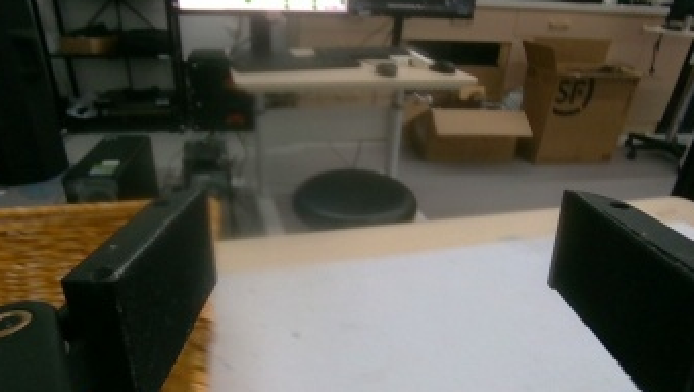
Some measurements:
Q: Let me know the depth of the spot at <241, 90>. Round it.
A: It's about 4 ft away.
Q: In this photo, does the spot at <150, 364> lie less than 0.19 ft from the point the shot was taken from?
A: no
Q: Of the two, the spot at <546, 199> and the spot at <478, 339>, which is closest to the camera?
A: Going with the spot at <478, 339>.
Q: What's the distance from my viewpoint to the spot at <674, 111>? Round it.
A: Roughly 9 ft from the viewpoint.
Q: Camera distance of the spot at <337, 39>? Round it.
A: It's 7 ft away.
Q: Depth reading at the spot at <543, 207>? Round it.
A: Maybe 7 ft.
